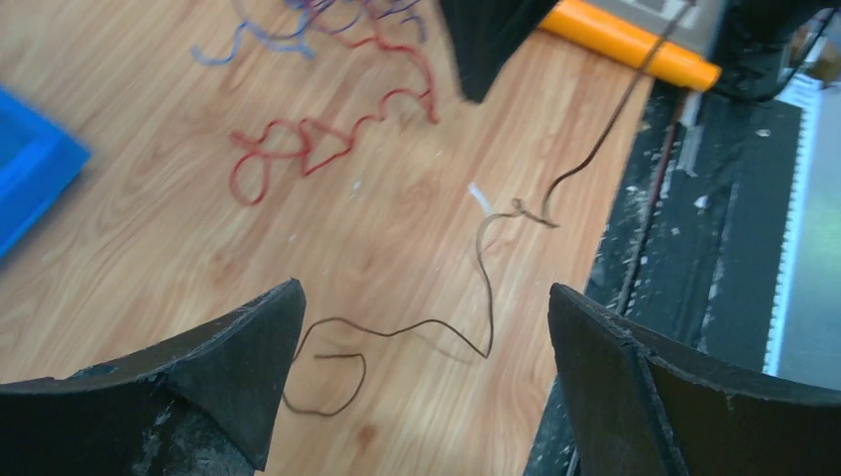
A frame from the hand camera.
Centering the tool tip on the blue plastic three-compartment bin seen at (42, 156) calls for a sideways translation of 26.7 cm left.
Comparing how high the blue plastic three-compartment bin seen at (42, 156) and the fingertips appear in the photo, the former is higher.
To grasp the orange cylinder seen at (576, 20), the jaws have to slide right.
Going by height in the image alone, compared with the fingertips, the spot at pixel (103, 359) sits lower.
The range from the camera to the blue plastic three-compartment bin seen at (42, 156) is 29.4 cm.
